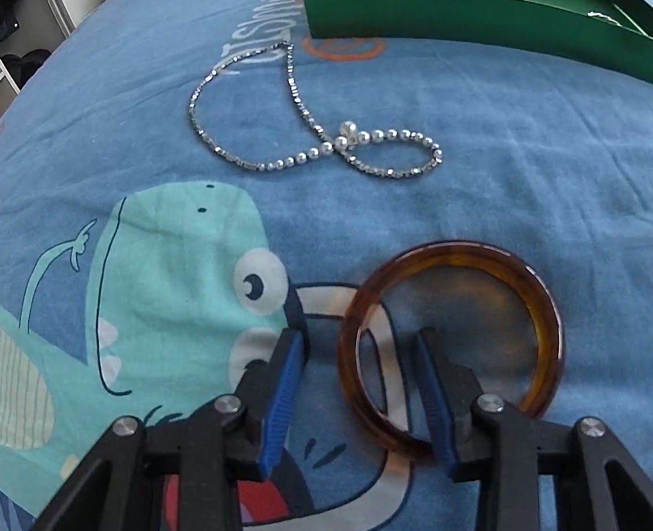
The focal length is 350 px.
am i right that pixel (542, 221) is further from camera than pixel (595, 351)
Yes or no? yes
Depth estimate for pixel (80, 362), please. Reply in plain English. Approximately 12.8 centimeters.
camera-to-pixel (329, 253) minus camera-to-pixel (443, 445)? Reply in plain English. Pixel (329, 253) is farther by 5.5 centimeters.
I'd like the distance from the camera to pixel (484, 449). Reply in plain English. Approximately 6.6 centimeters.
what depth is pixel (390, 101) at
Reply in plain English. 15.3 centimeters from the camera.
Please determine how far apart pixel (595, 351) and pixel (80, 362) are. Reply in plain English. Roughly 20.8 centimeters in a straight line.
